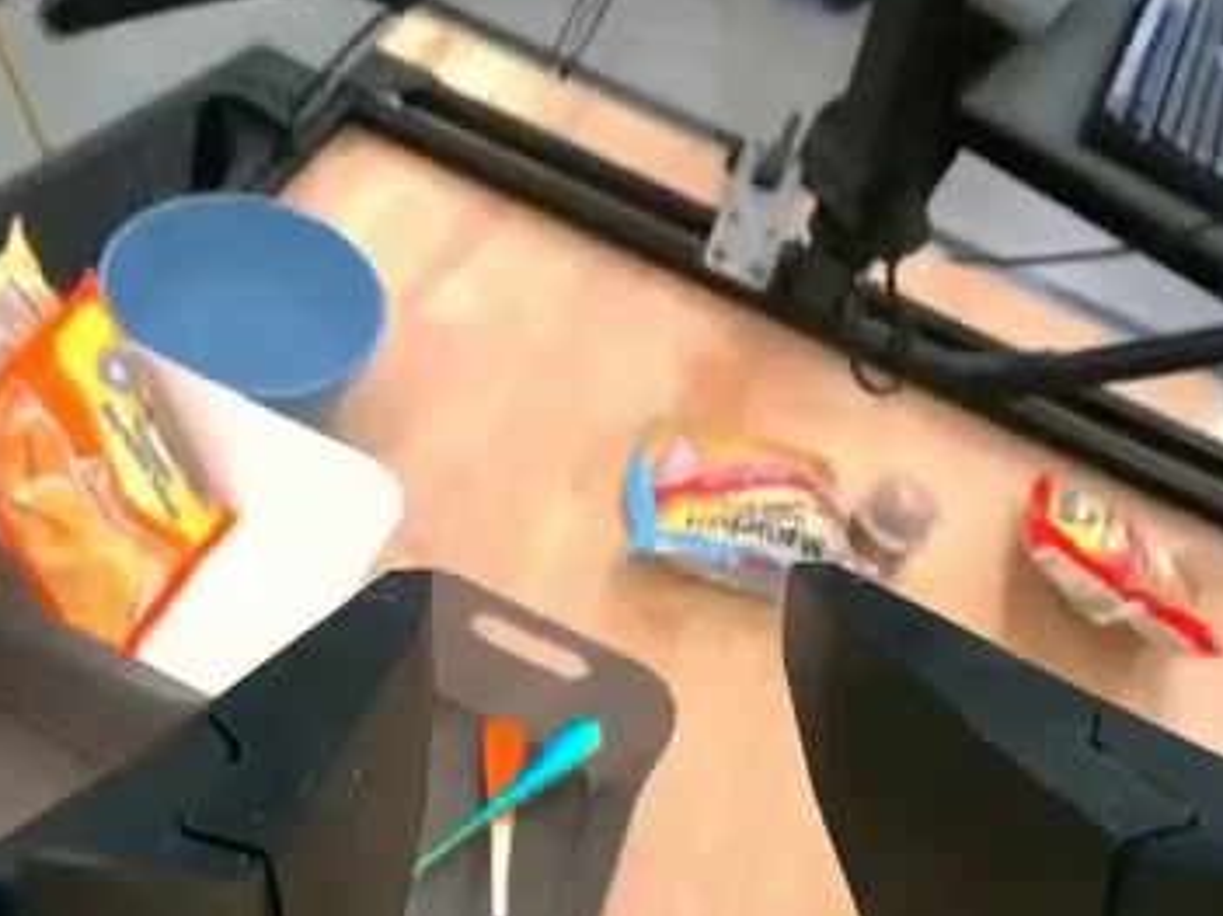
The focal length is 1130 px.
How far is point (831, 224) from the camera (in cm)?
78.6
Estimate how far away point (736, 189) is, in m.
0.877
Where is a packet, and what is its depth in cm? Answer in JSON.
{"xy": [733, 496], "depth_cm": 63.5}
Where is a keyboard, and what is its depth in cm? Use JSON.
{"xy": [1179, 109], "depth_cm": 100.9}
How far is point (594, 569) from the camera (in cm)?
62.2
